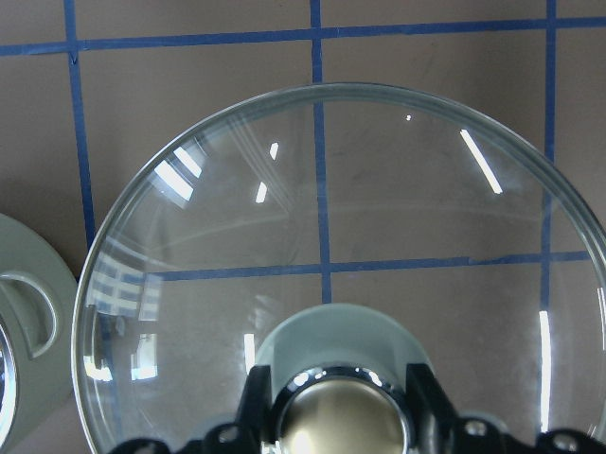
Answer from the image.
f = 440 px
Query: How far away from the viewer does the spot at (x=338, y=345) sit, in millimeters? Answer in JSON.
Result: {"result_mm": 147}
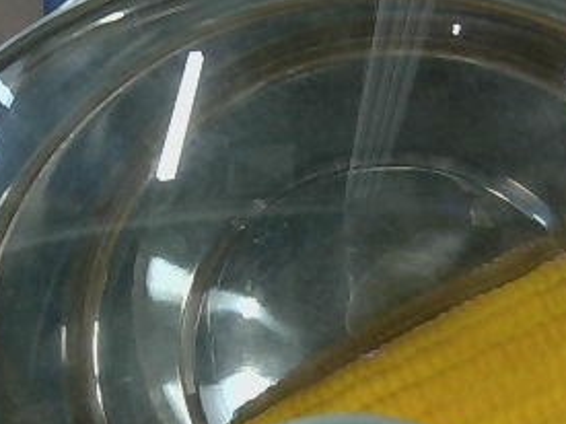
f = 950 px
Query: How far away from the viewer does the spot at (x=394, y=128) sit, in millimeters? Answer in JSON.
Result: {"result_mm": 272}
